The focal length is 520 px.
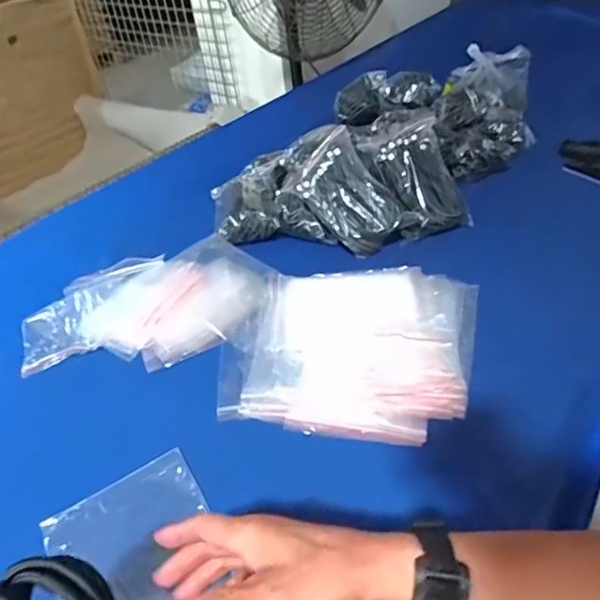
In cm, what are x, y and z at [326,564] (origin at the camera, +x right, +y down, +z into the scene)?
(1.7, 16.5, 32.6)

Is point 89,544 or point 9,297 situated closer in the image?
point 89,544

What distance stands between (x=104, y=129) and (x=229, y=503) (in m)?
2.37

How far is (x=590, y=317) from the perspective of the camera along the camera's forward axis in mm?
893

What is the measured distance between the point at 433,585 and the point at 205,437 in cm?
35.7

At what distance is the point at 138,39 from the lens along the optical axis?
249.2 centimetres

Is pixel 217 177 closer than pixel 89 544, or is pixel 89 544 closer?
pixel 89 544

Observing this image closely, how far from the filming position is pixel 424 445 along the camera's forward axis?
1.889 ft

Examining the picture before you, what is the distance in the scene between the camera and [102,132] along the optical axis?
253.8 centimetres

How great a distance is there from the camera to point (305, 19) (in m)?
1.62

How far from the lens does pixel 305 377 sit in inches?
25.61

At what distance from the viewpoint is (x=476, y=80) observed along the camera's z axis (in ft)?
4.24

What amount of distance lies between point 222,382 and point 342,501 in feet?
0.69

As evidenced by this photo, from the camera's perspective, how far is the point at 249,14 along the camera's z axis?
150.5 centimetres

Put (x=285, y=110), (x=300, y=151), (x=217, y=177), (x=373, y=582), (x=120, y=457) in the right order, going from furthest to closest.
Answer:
(x=285, y=110)
(x=217, y=177)
(x=300, y=151)
(x=120, y=457)
(x=373, y=582)

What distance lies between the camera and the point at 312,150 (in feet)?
3.19

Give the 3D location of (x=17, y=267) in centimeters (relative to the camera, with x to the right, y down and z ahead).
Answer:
(-73.4, -8.5, 135.6)

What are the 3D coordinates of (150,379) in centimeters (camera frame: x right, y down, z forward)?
(-20.1, 10.7, 70.2)

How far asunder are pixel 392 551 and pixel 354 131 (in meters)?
0.85

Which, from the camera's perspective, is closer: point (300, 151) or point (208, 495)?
point (208, 495)

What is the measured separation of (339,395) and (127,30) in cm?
247.5

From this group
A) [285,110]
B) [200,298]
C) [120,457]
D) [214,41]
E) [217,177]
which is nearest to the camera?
[120,457]

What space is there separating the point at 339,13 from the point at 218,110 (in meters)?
0.79
